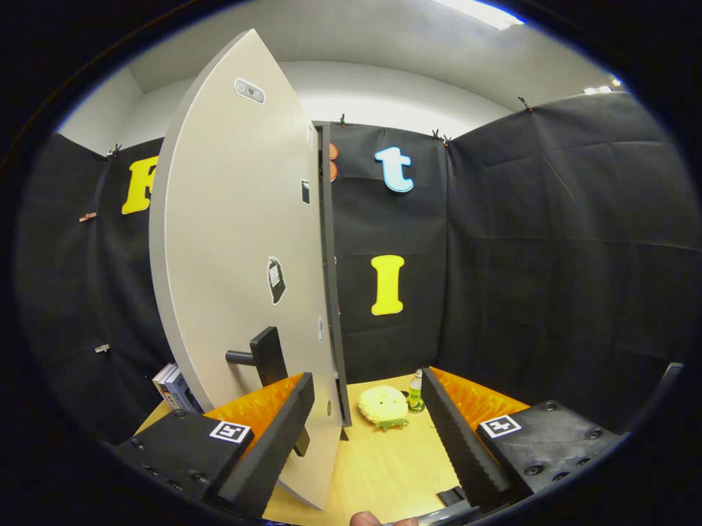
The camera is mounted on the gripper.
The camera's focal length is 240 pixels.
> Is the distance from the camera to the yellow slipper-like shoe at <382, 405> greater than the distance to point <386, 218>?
no
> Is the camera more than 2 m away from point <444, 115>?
no
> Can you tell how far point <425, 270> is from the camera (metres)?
1.117 m
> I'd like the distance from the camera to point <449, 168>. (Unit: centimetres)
108.5 cm
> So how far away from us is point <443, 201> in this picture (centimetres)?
110.9 cm
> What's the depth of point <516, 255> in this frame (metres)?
0.788 m
